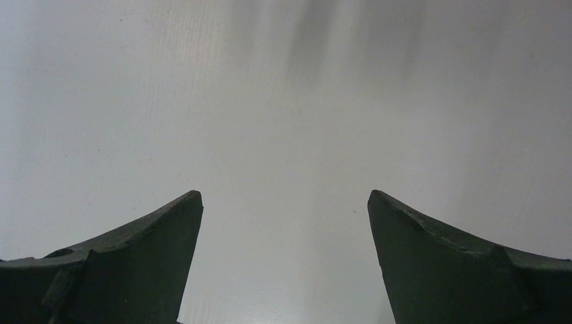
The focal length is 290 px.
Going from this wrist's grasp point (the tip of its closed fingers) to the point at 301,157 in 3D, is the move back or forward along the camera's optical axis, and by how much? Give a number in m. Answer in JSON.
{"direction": "forward", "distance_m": 0.084}

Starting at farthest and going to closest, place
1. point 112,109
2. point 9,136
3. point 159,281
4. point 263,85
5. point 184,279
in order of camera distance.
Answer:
1. point 9,136
2. point 112,109
3. point 263,85
4. point 184,279
5. point 159,281

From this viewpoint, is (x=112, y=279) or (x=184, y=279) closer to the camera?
(x=112, y=279)

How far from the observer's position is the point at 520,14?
202 millimetres

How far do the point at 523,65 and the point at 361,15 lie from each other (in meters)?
0.120

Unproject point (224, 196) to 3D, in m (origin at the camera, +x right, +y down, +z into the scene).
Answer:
(-0.054, 0.029, 0.247)

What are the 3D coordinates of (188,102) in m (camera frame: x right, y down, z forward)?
(-0.086, -0.051, 0.249)

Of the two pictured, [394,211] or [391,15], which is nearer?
[394,211]

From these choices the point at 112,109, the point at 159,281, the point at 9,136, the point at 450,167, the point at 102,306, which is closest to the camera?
the point at 102,306

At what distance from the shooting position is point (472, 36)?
208mm

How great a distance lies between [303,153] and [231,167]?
0.204ft

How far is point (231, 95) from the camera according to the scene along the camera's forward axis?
0.242 m

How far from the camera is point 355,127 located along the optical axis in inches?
8.87

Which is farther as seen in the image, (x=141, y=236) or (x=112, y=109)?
(x=112, y=109)

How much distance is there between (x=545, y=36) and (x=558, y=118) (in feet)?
0.188

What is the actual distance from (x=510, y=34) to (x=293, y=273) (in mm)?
241

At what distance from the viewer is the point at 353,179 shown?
0.227 meters

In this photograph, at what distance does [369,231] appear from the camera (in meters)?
0.227

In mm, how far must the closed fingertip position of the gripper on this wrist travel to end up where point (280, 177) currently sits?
88

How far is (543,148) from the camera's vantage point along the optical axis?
0.203 metres

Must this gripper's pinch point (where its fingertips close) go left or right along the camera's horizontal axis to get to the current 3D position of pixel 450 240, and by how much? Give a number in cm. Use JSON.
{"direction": "right", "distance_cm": 4.9}

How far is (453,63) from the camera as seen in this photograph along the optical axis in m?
0.211

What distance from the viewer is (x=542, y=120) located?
20.2 centimetres

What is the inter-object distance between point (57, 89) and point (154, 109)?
0.104m

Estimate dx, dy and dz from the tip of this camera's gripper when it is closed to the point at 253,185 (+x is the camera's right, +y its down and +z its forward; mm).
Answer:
(-27, 2, 92)

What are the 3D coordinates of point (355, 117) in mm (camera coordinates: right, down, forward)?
(51, -35, 225)
